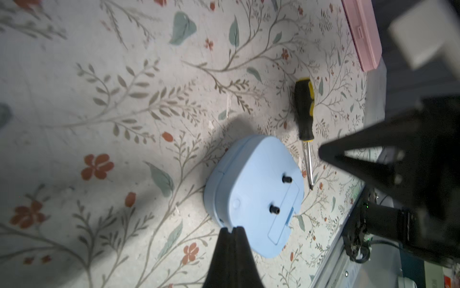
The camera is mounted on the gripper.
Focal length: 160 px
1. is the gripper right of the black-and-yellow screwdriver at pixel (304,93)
no
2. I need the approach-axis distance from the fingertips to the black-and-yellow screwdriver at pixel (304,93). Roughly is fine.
around 0.16 m
